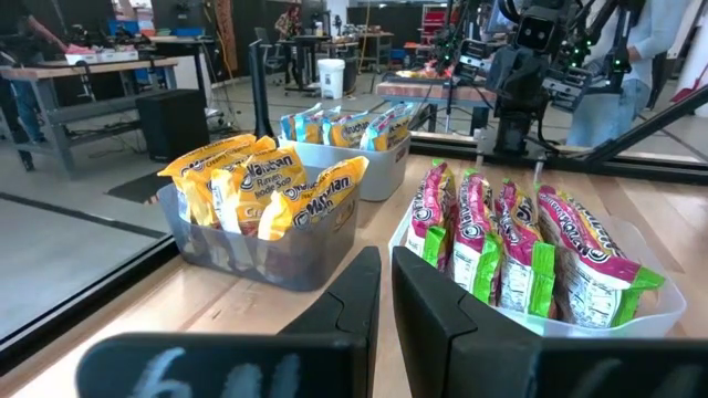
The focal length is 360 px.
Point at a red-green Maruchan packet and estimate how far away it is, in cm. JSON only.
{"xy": [527, 264], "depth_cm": 23.8}
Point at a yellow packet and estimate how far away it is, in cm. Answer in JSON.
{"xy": [301, 205], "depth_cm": 32.0}
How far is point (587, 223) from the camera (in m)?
0.266
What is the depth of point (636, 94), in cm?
151.8
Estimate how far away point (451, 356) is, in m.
0.060
